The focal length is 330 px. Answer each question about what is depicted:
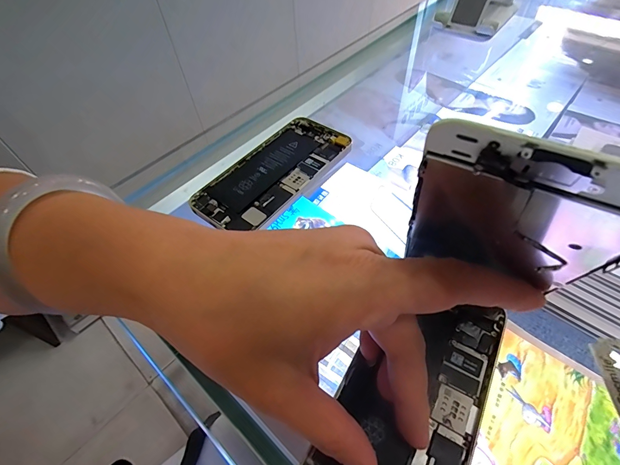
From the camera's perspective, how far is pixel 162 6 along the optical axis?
27.2 cm

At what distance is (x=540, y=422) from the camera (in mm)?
265

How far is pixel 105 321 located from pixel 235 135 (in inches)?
44.44

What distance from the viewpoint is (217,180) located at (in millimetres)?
240

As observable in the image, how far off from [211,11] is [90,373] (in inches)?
45.37

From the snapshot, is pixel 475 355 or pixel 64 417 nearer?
pixel 475 355

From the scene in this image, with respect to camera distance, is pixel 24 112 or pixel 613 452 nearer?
pixel 613 452

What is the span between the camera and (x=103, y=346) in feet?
3.657

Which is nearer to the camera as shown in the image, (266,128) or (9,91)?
(266,128)

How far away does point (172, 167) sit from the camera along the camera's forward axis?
0.851 feet

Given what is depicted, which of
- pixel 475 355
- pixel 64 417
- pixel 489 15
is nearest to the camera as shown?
pixel 475 355

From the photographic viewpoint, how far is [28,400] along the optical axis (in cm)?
96.9

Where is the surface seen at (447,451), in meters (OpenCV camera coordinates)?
(0.057, 0.091, 0.136)

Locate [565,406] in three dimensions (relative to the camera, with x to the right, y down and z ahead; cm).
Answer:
(21.3, 14.5, 27.4)

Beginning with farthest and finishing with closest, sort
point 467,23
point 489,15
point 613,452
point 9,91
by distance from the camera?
1. point 9,91
2. point 489,15
3. point 467,23
4. point 613,452

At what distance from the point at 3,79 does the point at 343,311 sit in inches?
32.88

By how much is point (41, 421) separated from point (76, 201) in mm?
1161

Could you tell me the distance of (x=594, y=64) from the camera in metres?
0.683

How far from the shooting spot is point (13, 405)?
953 millimetres

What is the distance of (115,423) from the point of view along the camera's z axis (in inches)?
37.82

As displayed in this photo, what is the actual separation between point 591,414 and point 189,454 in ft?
1.642

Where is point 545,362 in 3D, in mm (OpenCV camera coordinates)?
(212, 117, 295)

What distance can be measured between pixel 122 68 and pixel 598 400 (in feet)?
1.665
